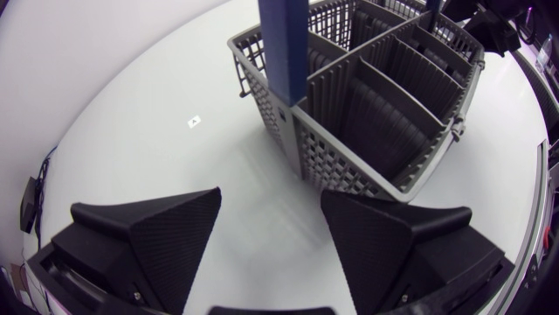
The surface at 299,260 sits 15.7 centimeters from the camera.
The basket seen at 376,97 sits 13.0 centimeters from the camera.
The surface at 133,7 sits 32.5 centimeters from the camera.
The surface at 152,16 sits 38.1 centimeters from the camera.
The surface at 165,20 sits 41.7 centimeters from the camera.
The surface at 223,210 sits 19.3 centimeters from the camera.
